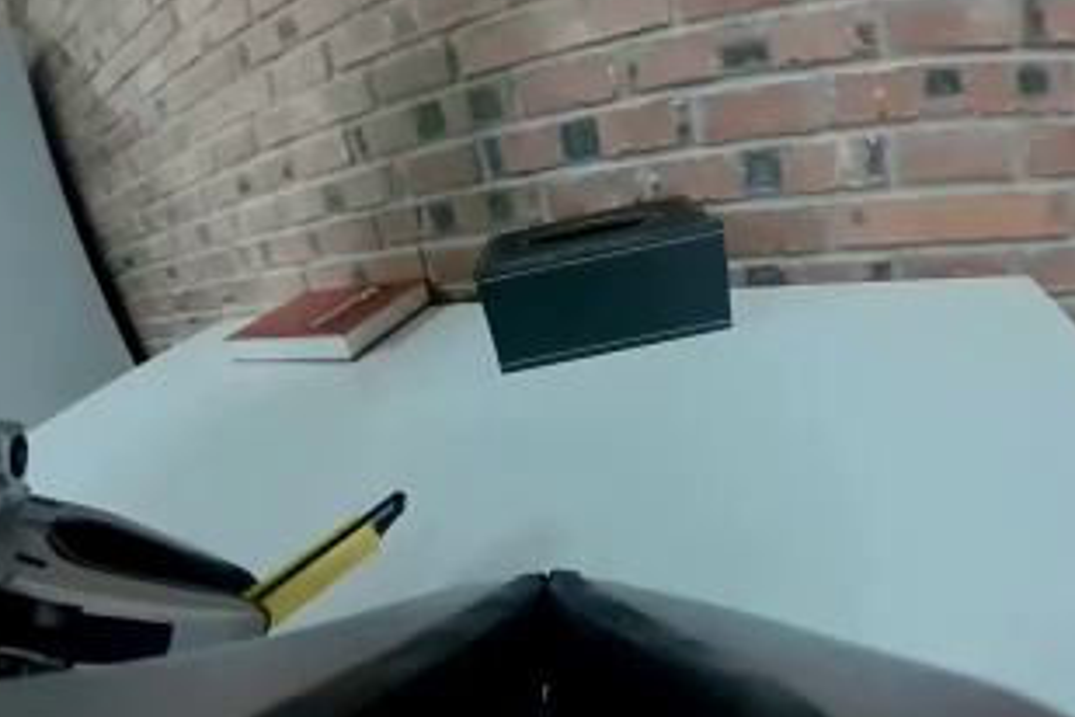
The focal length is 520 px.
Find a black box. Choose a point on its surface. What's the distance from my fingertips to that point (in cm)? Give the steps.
Where the fingertips would meet: pixel (524, 557), depth ≈ 10.7 cm
Black box: pixel (607, 276), depth ≈ 40.6 cm
Ahead = object depth − fingertip depth = 40.6 − 10.7 = 29.9 cm
Right of the fingertips ≈ 4.6 cm
Down from the fingertips ≈ -8.0 cm
Straight-line distance = √(ahead² + right² + down²) = √(29.9² + 4.6² + (-8.0)²) = 31.3 cm
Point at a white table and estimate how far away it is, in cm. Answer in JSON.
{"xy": [941, 426], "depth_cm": 25.7}
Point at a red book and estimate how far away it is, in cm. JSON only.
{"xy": [328, 318], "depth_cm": 60.5}
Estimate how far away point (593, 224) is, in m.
0.470
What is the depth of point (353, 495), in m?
0.334
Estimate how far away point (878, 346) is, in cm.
34.9
